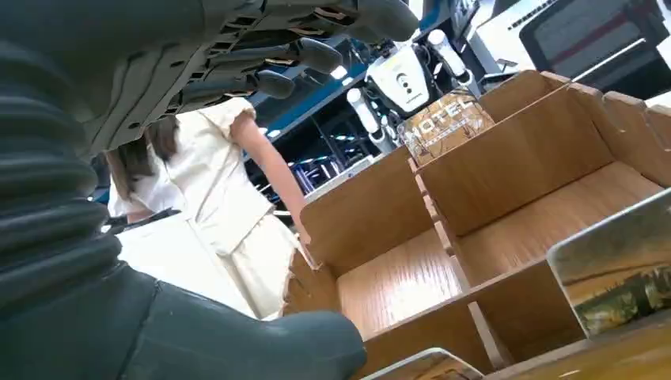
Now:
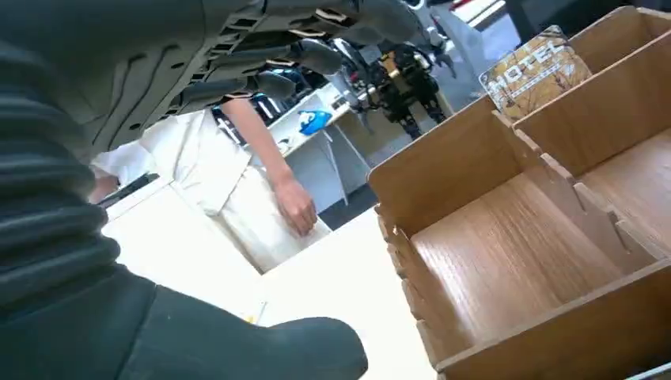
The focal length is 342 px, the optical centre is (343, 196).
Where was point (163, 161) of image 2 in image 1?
[191, 201]
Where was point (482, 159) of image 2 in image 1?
[403, 205]
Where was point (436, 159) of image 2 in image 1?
[360, 201]
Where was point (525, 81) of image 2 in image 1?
[437, 133]
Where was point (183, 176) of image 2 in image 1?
[205, 217]
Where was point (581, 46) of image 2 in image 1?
[488, 103]
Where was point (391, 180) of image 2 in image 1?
[319, 217]
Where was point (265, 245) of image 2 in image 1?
[271, 294]
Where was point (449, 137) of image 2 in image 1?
[371, 181]
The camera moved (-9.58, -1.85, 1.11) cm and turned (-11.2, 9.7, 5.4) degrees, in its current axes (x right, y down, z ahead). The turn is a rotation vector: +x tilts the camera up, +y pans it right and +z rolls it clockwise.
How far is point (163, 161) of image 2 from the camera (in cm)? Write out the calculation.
Match in image 1: (191, 201)
Lens distortion: small
Corrected for the turn = (191, 201) rotated by (11.2, -9.7, -5.4) degrees = (111, 150)
Shift in x = 111 - 163 = -52 px
Pixels from centre = 111 - 343 = -232 px
Depth = (focal length × move right - pixels from centre × move ahead) / shift = (342 × (-9.58) - (-232) × 1.11) / (-52) = (-3276.36 - (-257.52)) / (-52) = -3018.84 / (-52) = 58.1 cm
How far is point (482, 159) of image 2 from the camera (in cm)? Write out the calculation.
Match in image 1: (403, 205)
Lens distortion: small
Corrected for the turn = (403, 205) rotated by (11.2, -9.7, -5.4) degrees = (342, 135)
Shift in x = 342 - 482 = -140 px
Pixels from centre = 342 - 343 = -1 px
Depth = (focal length × move right - pixels from centre × move ahead) / shift = (342 × (-9.58) - (-1) × 1.11) / (-140) = (-3276.36 - (-1.11)) / (-140) = -3275.25 / (-140) = 23.4 cm
